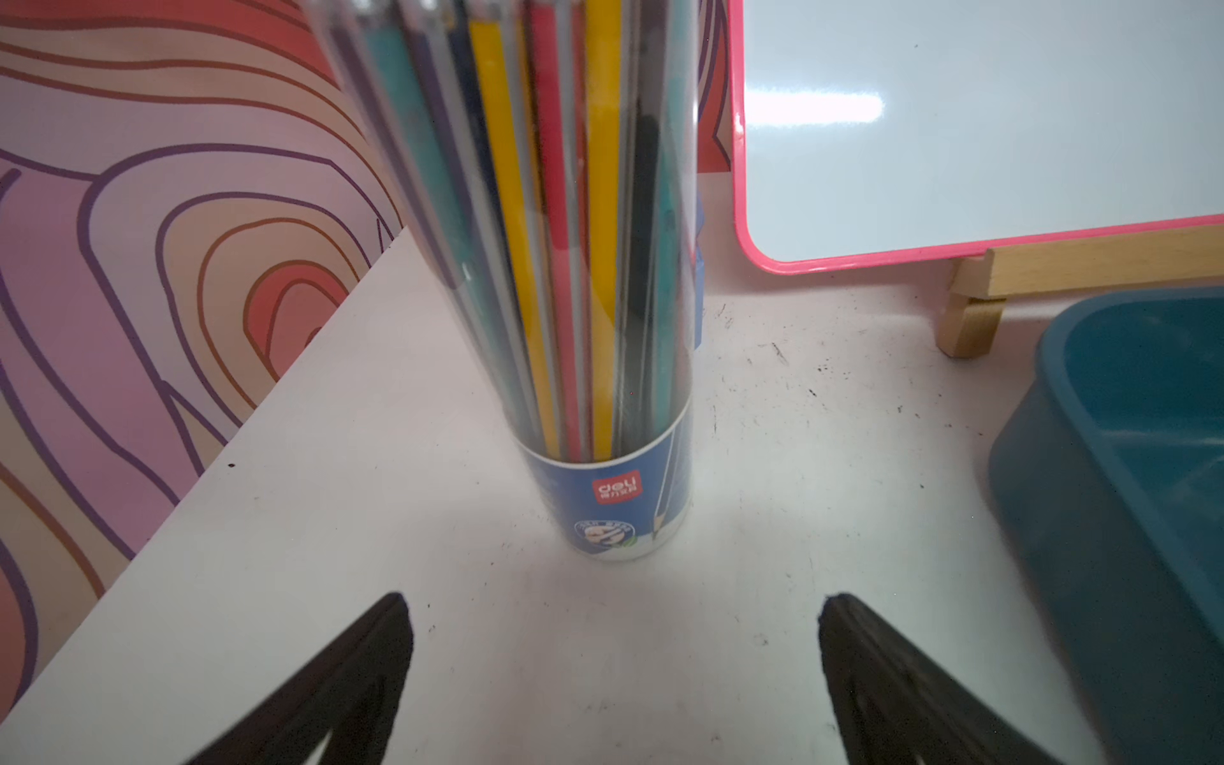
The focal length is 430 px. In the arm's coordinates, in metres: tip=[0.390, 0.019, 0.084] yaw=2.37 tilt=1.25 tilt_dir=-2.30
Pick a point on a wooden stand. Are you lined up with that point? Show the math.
Wooden stand: pixel (1077, 256)
Where the gripper would land if lowered vertically: (636, 691)
Error right in the picture ≈ 0.188 m
Error up in the picture ≈ 0.123 m
Picture right, in the arm's axes = (cos(yaw), sin(yaw)) = (cos(2.37), sin(2.37)) = (-0.717, 0.697)
Picture up, in the arm's axes = (-sin(yaw), cos(yaw)) = (-0.697, -0.717)
Move = error right * picture right + error up * picture up = 0.188 * (-0.717, 0.697) + 0.123 * (-0.697, -0.717) = (-0.221, 0.043) m
Target = tip + move = (0.390, 0.019) + (-0.221, 0.043) = (0.169, 0.062) m
Distance to move = sqrt((-0.221)^2 + 0.043^2) = 0.225 m
Lined up (within 0.02 m)? 0.225 >= 0.02, so no
